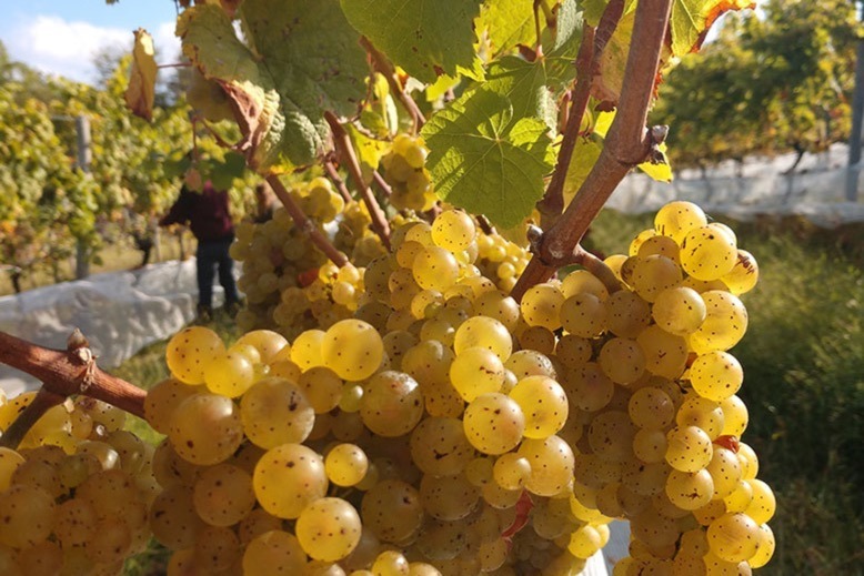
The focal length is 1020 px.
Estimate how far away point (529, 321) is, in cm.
25.6
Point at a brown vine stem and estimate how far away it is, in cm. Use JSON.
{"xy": [358, 177], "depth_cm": 35.1}
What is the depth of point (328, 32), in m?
0.311
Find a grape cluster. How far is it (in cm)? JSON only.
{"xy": [300, 265], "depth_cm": 38.8}
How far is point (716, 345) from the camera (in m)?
0.252
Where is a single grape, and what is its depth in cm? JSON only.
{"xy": [289, 480], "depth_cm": 21.2}
